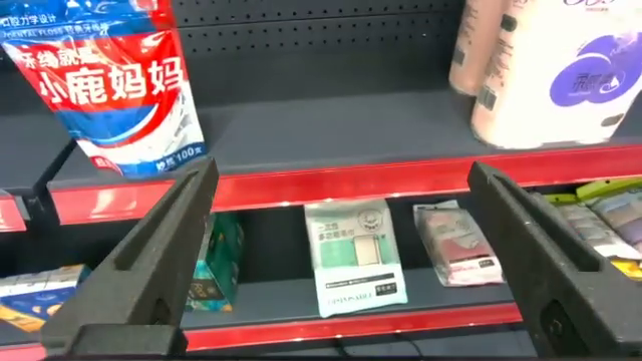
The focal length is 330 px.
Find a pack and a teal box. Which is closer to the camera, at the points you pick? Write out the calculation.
Pack: pixel (94, 51), depth ~ 28.7 cm
Teal box: pixel (213, 287), depth ~ 56.9 cm
Comparison: 28.7 < 56.9
Closer to the camera: pack
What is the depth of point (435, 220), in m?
0.752
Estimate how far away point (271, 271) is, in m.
0.702
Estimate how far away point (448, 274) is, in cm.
67.2
